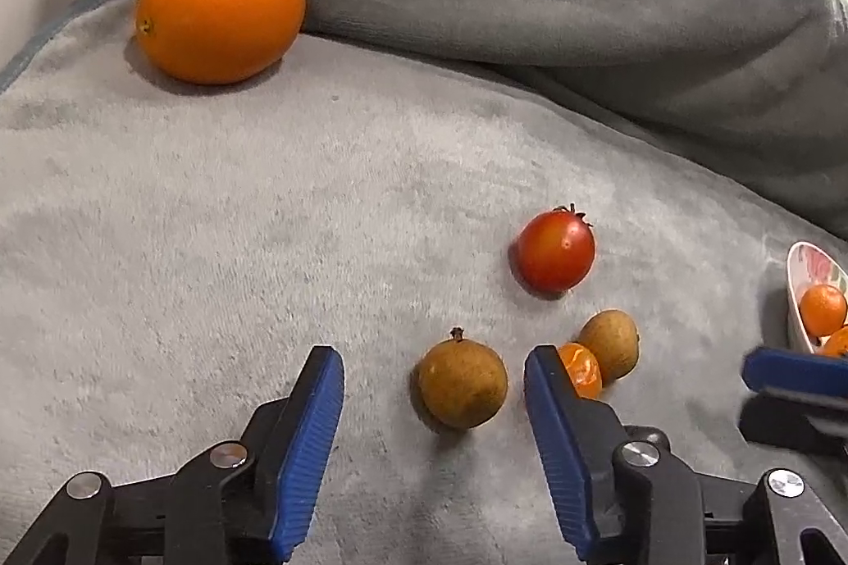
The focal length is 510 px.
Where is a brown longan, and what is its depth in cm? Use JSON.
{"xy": [462, 378], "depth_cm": 13.7}
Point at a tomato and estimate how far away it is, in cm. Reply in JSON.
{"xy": [554, 250], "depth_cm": 19.1}
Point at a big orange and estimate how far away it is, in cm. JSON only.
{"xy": [220, 11], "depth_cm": 16.9}
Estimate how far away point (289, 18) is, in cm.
19.6
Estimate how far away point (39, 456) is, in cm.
8.7
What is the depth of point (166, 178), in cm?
15.8
